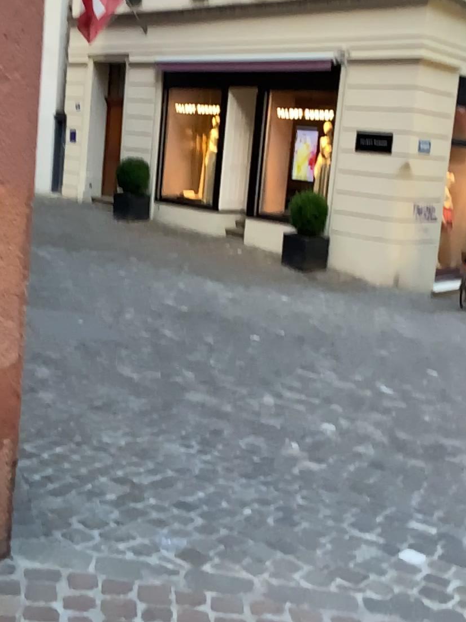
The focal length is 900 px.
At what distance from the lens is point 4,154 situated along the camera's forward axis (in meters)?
2.39

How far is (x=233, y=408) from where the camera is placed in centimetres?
480

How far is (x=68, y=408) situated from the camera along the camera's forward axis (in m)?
4.34

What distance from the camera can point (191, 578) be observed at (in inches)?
104

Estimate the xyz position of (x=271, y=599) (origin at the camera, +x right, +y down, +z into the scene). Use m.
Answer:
(0.11, 0.80, 2.58)

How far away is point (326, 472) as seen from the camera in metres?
3.85

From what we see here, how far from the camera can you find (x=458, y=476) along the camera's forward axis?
407 cm

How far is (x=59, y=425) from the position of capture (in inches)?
159

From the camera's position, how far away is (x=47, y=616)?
2.32 meters

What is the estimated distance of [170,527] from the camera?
299 centimetres
